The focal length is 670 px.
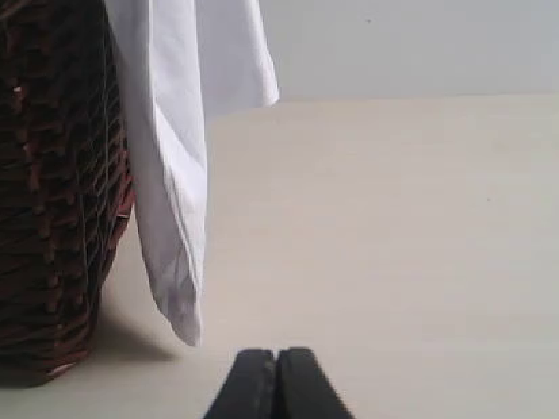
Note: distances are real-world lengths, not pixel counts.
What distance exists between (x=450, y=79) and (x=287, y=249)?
312 mm

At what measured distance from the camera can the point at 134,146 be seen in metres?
0.303

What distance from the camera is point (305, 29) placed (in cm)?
63.9

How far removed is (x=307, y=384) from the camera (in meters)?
0.102

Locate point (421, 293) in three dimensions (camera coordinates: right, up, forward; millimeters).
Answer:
(90, -54, 424)

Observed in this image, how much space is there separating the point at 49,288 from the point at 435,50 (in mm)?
460

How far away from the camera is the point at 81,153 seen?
1.057ft

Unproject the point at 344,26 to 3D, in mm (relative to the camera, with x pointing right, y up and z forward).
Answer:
(62, 175, 639)

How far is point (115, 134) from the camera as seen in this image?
0.369 m

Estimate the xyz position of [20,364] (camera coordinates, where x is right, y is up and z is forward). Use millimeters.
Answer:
(-139, -83, 359)

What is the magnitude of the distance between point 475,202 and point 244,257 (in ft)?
0.628

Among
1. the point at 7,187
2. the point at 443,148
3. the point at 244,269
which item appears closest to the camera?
the point at 7,187

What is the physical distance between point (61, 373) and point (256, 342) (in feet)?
0.354

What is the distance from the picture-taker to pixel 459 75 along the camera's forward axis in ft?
2.207

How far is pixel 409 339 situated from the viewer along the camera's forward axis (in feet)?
1.276

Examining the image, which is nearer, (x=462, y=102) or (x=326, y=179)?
(x=326, y=179)

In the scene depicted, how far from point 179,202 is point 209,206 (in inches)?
7.34

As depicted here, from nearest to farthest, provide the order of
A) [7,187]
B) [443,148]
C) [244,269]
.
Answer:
[7,187], [244,269], [443,148]

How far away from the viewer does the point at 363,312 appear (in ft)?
1.336

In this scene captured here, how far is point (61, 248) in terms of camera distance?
32.8 centimetres

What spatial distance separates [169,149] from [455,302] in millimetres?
212

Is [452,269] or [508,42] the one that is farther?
[508,42]

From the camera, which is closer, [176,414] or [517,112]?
[176,414]
